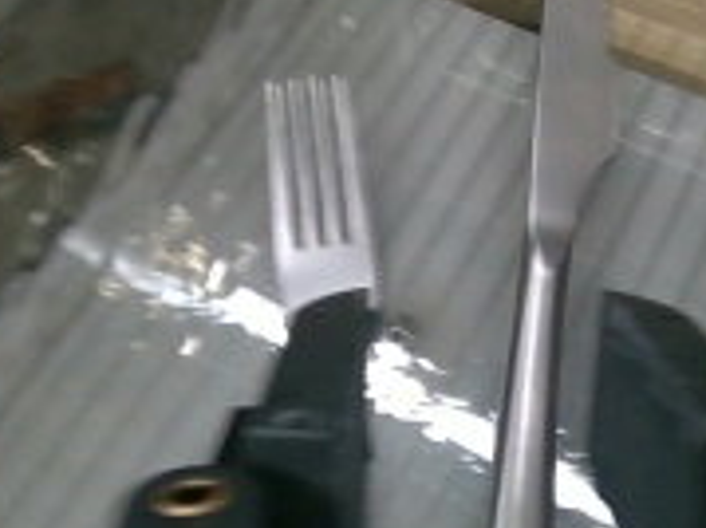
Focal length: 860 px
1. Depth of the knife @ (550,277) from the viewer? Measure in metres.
~0.196 metres
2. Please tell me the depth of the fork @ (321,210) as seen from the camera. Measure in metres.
~0.210 metres
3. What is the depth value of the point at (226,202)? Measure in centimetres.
~22.4 centimetres
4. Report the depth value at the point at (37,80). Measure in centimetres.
~18.4 centimetres
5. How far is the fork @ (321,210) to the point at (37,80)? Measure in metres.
~0.069 metres
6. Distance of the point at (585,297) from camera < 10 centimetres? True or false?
false
